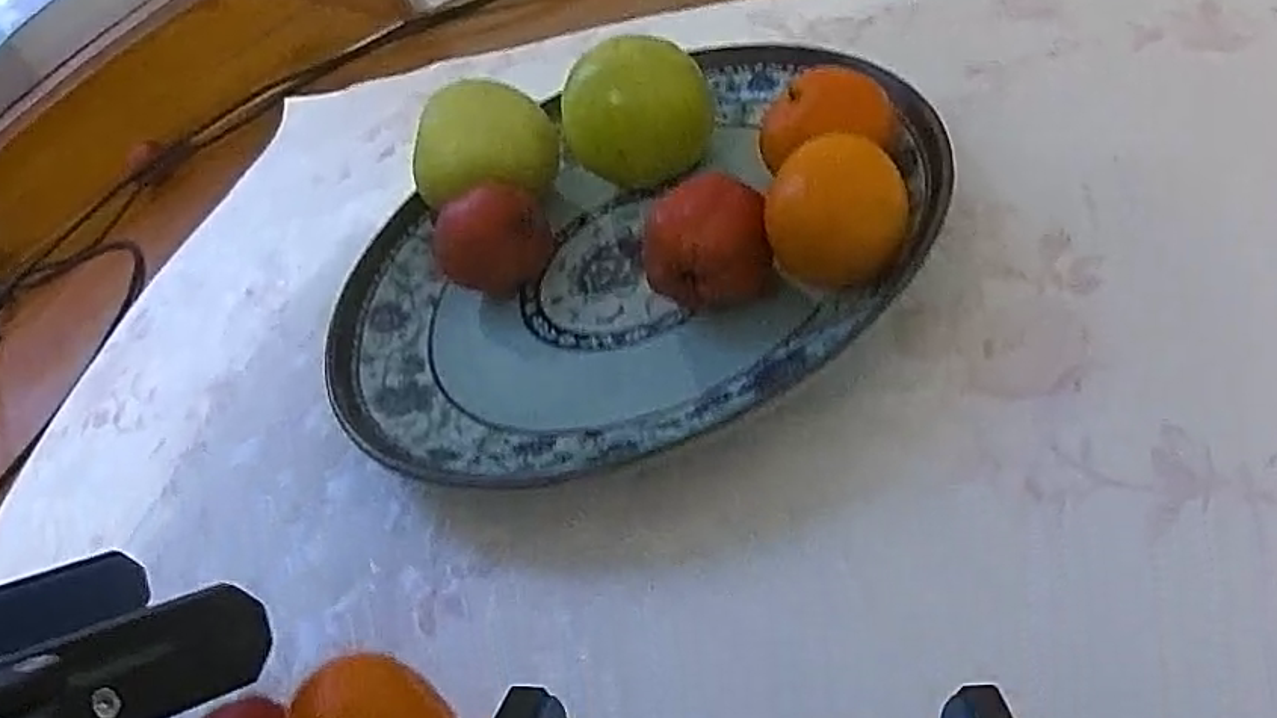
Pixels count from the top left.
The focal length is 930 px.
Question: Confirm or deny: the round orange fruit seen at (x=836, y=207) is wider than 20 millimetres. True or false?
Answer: True.

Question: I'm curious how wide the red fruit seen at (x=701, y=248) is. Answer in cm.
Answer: 2.9

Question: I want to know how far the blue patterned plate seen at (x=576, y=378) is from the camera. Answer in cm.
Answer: 22.3

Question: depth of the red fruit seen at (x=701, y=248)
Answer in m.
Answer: 0.204

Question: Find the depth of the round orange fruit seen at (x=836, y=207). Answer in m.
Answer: 0.194

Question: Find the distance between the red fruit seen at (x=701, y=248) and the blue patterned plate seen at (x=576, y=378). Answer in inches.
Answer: 1.8

